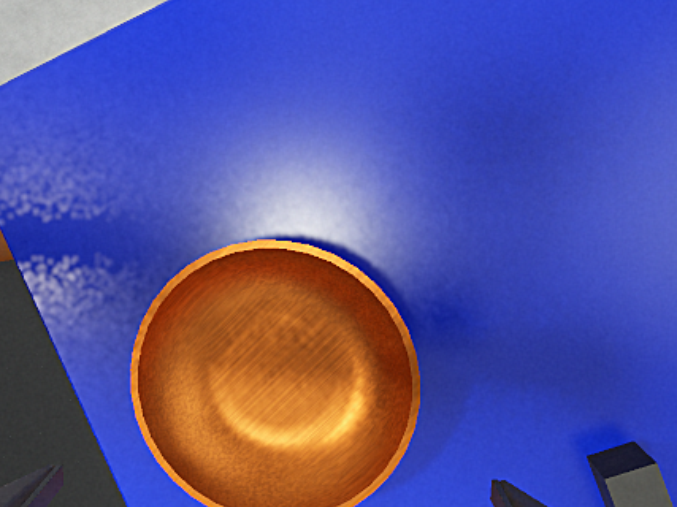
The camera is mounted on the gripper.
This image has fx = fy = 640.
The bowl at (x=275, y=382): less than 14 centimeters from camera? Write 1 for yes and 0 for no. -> 0
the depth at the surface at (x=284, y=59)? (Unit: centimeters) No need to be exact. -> 26 centimeters
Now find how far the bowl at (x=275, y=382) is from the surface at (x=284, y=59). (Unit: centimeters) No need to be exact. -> 13 centimeters
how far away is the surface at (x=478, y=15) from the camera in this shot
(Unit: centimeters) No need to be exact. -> 25 centimeters
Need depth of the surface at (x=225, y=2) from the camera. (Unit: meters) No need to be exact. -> 0.26 meters
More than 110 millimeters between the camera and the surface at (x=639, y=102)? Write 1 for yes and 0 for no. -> 1
